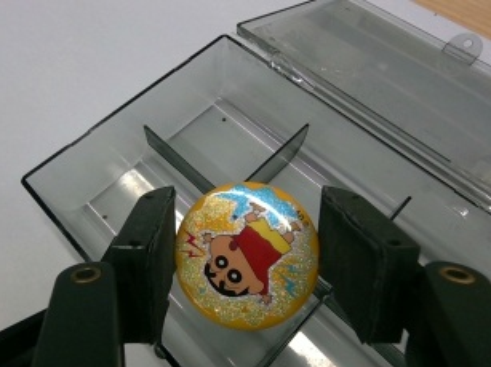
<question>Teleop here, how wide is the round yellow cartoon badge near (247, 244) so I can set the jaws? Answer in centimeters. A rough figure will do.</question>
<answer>4 centimeters</answer>
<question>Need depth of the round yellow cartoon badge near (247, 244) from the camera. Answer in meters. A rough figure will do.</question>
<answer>0.09 meters</answer>
